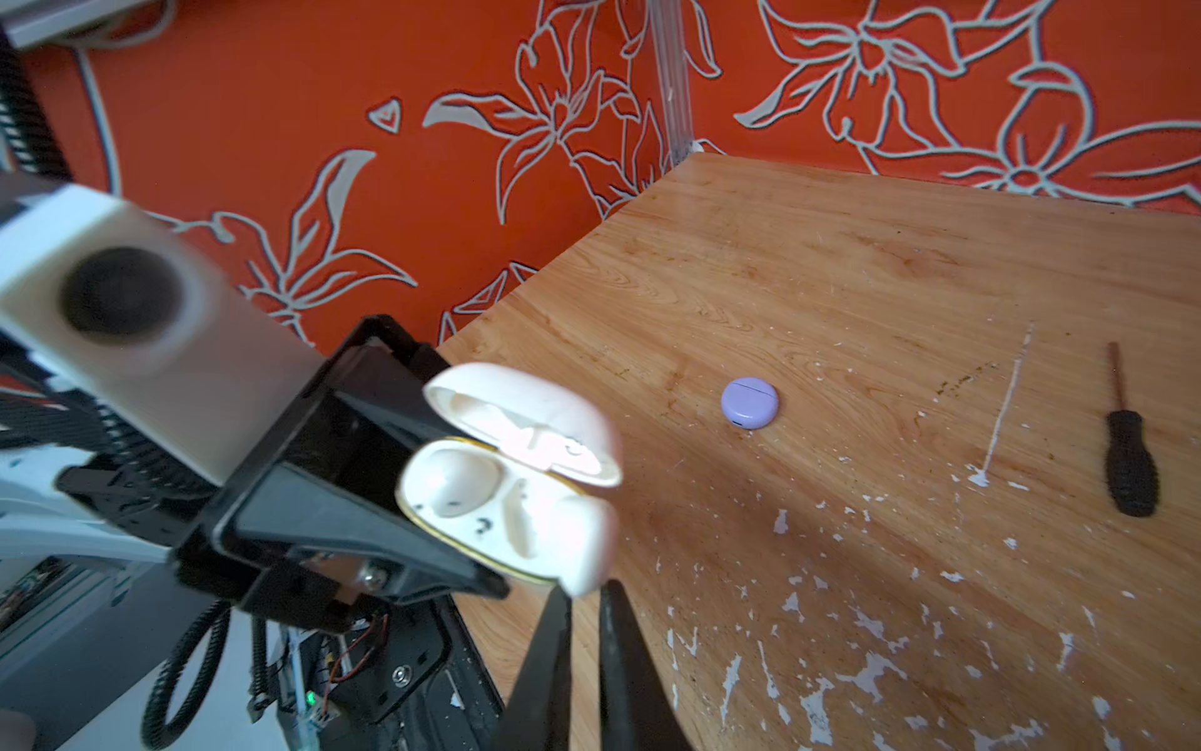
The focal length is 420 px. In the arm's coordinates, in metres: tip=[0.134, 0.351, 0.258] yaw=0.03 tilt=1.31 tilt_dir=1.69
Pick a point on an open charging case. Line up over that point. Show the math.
Open charging case: at (585, 532)
Spot straight below the gripper: (581, 603)
Offset right in the image ≈ 0.004 m
Offset up in the image ≈ 0.010 m
Image right, in the arm's axes = (cos(yaw), sin(yaw)) = (cos(0.03), sin(0.03)) = (1.000, 0.030)
Image up, in the arm's axes = (-sin(yaw), cos(yaw)) = (-0.030, 1.000)
Move = offset right · image right + offset up · image up = 0.004 · (1.000, 0.030) + 0.010 · (-0.030, 1.000) = (0.004, 0.010) m
Target = tip + move = (0.134, 0.351) + (0.004, 0.010) = (0.138, 0.361) m
Distance to move = √(0.004² + 0.010²) = 0.011 m
Lined up to begin with (within 0.02 m)? 0.011 < 0.02, so yes
